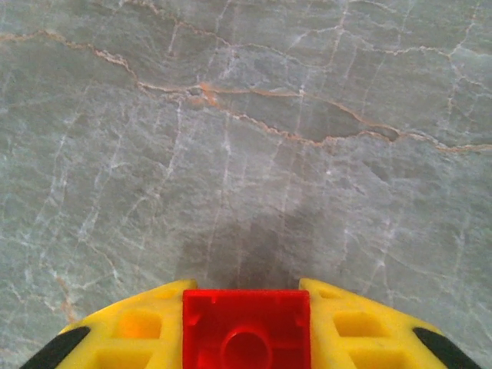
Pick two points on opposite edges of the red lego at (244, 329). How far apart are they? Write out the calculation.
Actual size ≈ 2.8 cm
Endpoints: (183, 329), (310, 329)
Apparent size = 310 - 183 = 127 px
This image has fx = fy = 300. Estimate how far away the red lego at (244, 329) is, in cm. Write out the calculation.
Depth = focal length · actual size / apparent size = 300 · 2.8 / 127 = 6.6 cm
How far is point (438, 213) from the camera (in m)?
0.098
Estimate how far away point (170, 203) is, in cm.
10.5
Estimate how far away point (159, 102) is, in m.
0.113
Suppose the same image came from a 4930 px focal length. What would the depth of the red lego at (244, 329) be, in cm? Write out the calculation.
Depth = focal length · actual size / apparent size = 4930 · 2.8 / 127 = 108.7 cm
